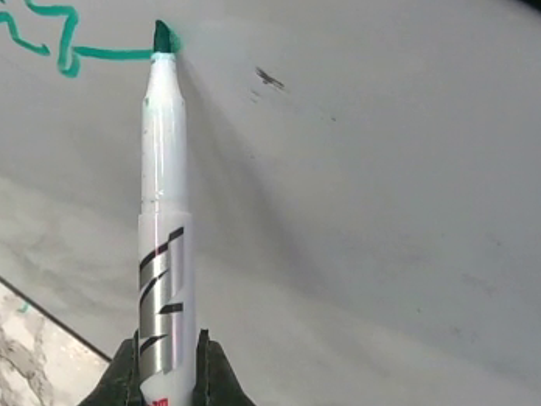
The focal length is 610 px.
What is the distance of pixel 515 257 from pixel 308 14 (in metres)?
0.058

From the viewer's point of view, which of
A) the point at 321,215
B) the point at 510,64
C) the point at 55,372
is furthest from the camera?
the point at 55,372

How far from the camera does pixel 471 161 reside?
11.1 centimetres

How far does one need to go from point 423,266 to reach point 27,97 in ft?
0.404

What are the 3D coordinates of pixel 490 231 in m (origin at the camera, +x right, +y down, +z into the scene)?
(0.041, 0.006, 0.119)

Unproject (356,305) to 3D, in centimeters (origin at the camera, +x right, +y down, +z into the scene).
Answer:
(2.2, 2.6, 15.6)

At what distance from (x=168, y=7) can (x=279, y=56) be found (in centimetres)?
2.5

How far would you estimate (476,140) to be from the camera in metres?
0.108

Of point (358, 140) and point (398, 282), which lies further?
point (398, 282)

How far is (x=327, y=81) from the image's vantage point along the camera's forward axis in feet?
0.378

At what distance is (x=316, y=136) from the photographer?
0.411 ft

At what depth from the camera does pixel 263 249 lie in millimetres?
163

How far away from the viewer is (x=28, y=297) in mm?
341

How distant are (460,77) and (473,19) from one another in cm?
1.0

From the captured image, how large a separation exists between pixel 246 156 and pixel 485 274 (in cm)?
5.7

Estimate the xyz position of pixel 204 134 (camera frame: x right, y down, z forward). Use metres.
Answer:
(-0.016, -0.016, 0.143)

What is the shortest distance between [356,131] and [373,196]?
16 mm

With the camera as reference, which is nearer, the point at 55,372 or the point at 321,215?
the point at 321,215

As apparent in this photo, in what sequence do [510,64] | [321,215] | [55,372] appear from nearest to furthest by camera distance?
[510,64]
[321,215]
[55,372]

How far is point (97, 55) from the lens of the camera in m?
0.146

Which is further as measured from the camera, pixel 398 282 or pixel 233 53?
pixel 398 282

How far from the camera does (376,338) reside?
161 millimetres

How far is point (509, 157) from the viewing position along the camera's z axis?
0.107 meters
